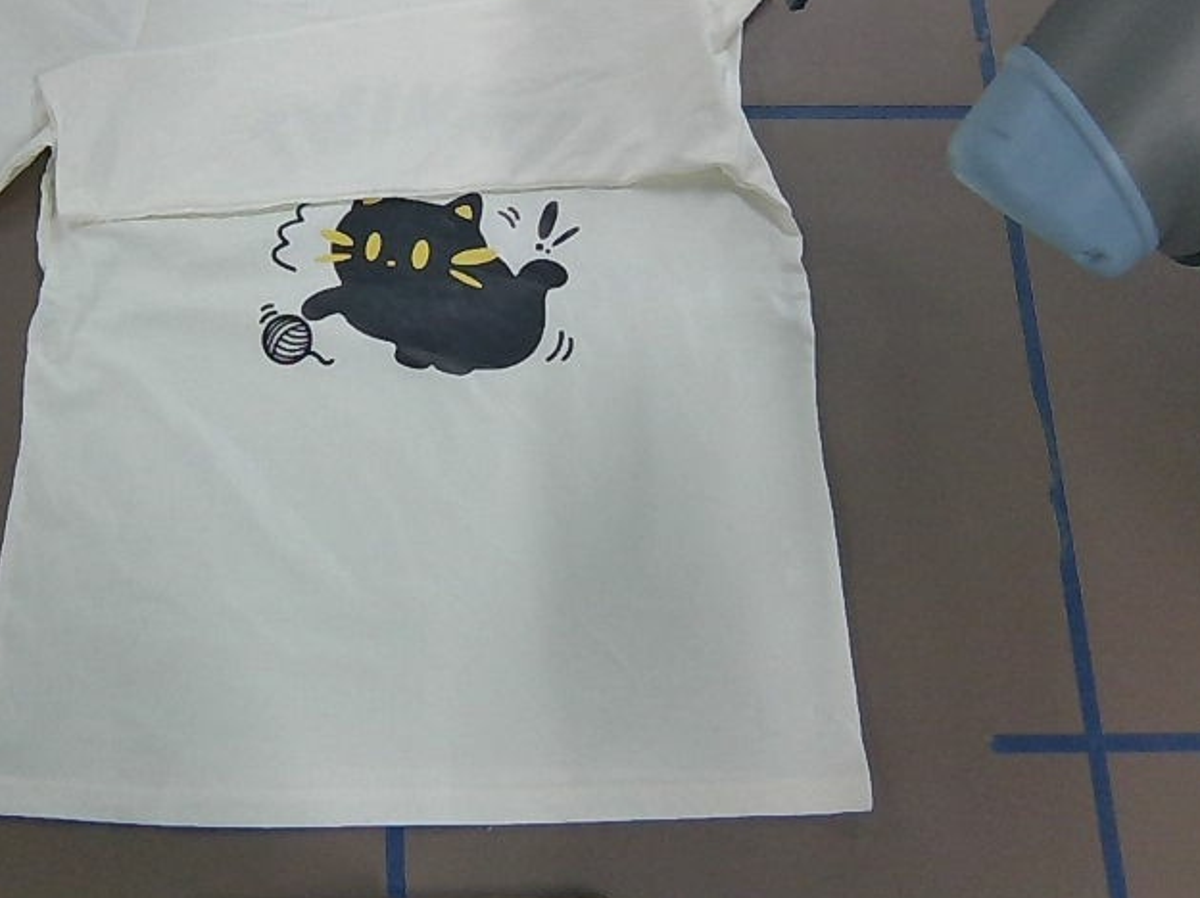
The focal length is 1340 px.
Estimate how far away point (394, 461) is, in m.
0.813
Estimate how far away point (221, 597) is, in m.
0.785
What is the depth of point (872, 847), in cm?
74.0
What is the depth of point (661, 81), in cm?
89.4
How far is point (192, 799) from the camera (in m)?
0.743
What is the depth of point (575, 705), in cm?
76.3
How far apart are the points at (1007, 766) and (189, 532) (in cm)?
48.7
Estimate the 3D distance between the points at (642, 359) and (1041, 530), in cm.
25.6
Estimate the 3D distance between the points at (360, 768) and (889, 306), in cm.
43.2
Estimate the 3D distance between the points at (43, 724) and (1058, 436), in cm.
62.6
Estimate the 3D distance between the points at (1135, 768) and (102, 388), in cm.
64.0
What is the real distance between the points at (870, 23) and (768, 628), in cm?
42.2
